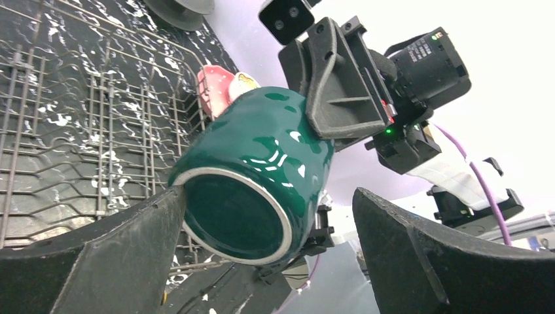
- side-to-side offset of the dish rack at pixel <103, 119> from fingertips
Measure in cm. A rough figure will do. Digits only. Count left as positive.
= +28
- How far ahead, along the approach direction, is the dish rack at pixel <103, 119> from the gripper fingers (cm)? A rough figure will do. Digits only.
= 27
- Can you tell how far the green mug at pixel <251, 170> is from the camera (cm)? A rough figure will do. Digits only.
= 13
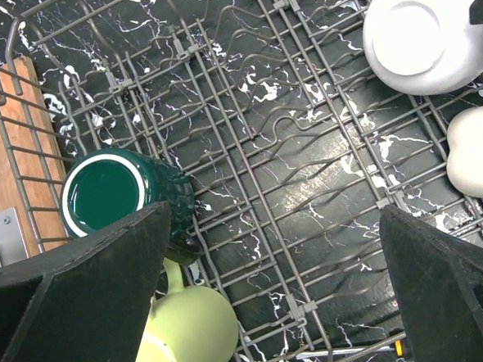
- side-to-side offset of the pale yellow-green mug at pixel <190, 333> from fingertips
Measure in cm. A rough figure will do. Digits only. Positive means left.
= +6
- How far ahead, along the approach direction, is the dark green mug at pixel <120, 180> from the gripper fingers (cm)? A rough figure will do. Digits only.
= 9
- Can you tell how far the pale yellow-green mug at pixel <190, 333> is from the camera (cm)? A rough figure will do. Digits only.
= 26
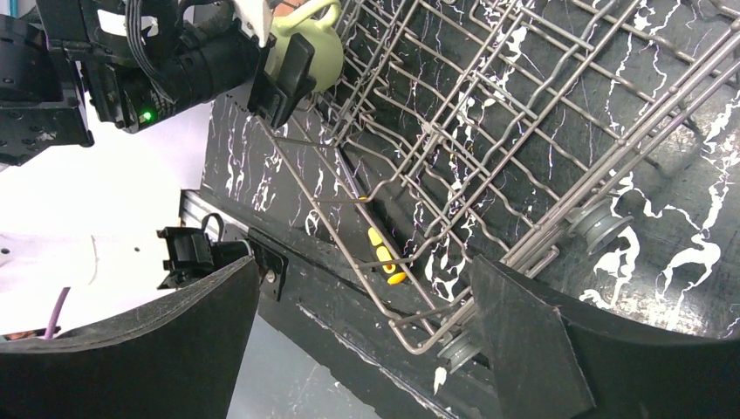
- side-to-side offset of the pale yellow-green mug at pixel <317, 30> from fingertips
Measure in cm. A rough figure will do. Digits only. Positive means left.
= +5
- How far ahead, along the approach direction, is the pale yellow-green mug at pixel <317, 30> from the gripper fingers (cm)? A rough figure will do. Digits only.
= 34
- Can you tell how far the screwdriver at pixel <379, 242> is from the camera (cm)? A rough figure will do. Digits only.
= 39
